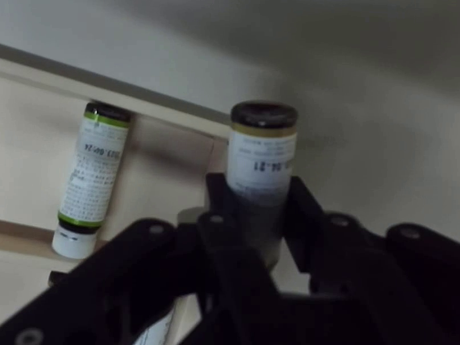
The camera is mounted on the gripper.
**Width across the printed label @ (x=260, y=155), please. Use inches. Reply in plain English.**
roughly 0.9 in

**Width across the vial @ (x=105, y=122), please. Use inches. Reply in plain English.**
roughly 0.9 in

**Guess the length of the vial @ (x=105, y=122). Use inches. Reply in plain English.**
About 3.2 in.

